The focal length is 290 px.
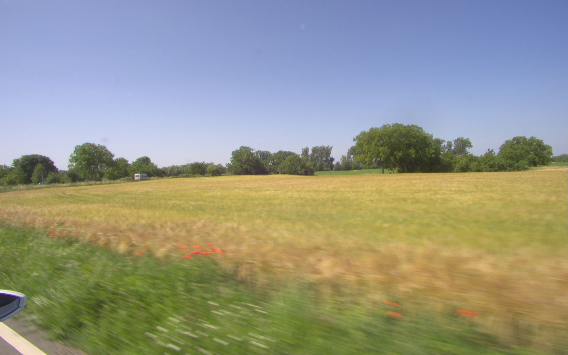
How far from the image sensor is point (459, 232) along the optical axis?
691 centimetres

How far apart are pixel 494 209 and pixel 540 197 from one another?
4.45m

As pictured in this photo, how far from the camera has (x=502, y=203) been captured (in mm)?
11122

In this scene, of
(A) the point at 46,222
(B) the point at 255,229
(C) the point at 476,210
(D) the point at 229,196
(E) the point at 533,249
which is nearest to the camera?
(E) the point at 533,249

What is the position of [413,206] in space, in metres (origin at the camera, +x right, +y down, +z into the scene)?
(5.45, 0.94, 12.28)

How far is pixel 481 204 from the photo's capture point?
11.0 meters

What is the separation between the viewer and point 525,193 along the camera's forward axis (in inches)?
562

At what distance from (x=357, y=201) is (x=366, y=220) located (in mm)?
4375

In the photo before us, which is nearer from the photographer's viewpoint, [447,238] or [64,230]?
[447,238]

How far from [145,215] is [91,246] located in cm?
431

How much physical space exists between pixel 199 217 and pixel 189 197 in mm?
11451

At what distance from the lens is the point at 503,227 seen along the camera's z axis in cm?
742

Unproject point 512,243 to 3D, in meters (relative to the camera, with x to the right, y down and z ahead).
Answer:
(4.15, 1.07, 5.30)

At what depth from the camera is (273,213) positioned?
1143cm

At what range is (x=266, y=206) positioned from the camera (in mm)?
13258

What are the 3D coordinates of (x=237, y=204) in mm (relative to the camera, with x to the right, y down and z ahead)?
(-2301, 1031, 14210)

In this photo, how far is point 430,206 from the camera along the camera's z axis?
1195cm

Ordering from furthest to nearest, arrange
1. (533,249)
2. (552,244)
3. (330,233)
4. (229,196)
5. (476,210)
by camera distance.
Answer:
(229,196) → (476,210) → (330,233) → (552,244) → (533,249)

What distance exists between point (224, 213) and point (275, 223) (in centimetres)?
378

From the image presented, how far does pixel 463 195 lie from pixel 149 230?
1408 cm

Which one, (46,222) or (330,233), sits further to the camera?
(46,222)

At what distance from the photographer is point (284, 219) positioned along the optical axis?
974cm

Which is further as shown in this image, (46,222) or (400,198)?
(400,198)
